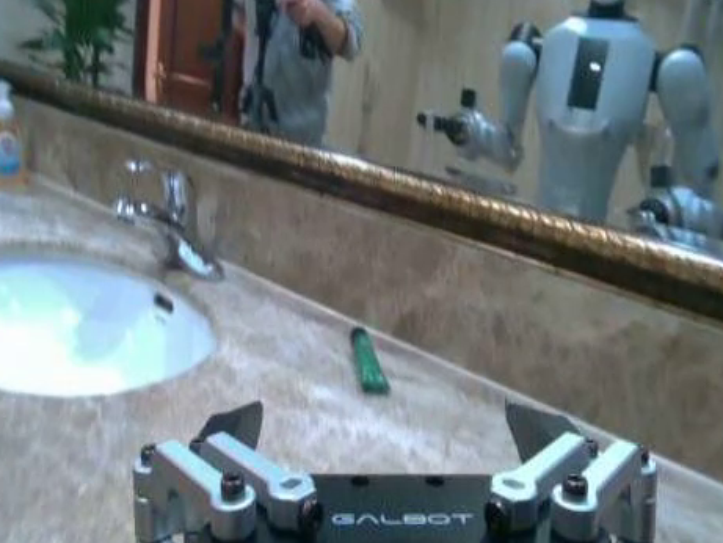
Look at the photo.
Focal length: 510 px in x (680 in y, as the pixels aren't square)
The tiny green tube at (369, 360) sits 62.0 centimeters from the camera.
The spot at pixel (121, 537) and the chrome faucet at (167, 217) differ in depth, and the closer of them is the spot at pixel (121, 537).
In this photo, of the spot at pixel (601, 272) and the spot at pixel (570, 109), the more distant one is the spot at pixel (570, 109).
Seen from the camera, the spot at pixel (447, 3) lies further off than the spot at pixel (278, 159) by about 196.0 centimeters.
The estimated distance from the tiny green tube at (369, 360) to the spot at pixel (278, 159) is 30.5 centimeters.
